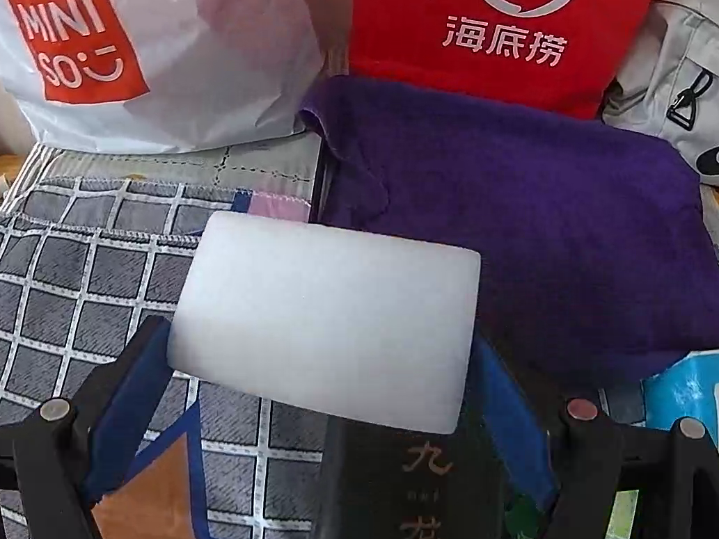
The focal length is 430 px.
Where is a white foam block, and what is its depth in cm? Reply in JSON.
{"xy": [330, 320], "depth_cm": 10.6}
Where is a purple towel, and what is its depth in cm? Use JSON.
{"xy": [604, 279], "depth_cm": 25.9}
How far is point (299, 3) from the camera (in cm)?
27.3
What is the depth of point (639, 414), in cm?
20.3
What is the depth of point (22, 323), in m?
0.228
